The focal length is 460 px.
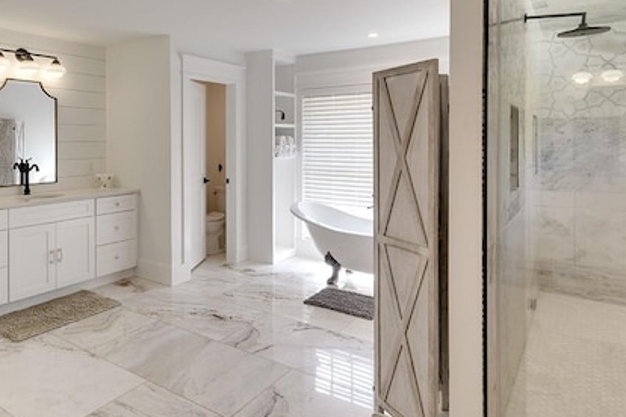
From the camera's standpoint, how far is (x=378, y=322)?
8.12 feet

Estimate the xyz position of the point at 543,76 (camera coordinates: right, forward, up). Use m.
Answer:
(1.02, 2.11, 0.60)

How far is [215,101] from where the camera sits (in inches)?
246

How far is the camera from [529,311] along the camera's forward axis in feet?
7.62

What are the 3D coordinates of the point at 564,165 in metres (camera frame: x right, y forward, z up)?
(1.09, 2.10, 0.20)

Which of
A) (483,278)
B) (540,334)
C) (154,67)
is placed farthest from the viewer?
(154,67)

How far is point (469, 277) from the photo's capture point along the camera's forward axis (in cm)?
199

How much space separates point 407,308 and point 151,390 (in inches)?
62.2

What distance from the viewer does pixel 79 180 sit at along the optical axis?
462 centimetres

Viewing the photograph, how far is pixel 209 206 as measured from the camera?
6.32 m

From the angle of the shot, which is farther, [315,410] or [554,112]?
[315,410]

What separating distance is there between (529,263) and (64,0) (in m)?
3.44

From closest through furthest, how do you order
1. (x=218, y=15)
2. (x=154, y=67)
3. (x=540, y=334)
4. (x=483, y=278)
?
(x=483, y=278) < (x=540, y=334) < (x=218, y=15) < (x=154, y=67)

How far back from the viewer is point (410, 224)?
2.21 meters

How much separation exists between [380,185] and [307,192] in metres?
3.39

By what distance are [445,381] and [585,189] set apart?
3.45ft

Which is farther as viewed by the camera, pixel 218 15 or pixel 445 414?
pixel 218 15

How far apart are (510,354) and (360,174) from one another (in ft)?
11.0

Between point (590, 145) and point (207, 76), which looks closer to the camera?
point (590, 145)

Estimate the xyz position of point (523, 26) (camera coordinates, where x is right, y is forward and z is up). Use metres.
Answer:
(0.96, 2.13, 0.84)

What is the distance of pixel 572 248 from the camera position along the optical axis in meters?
2.16

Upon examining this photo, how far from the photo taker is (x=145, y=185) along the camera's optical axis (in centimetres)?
460

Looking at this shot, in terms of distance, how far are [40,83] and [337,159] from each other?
330cm
